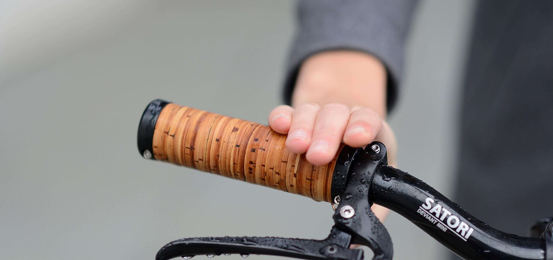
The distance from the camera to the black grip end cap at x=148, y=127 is 16.6 inches.
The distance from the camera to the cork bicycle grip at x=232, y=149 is 16.3 inches.
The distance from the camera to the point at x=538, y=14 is 21.0 inches.
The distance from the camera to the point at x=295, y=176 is 16.0 inches.
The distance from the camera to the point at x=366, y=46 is 21.8 inches.
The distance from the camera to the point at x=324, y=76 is 22.0 inches.
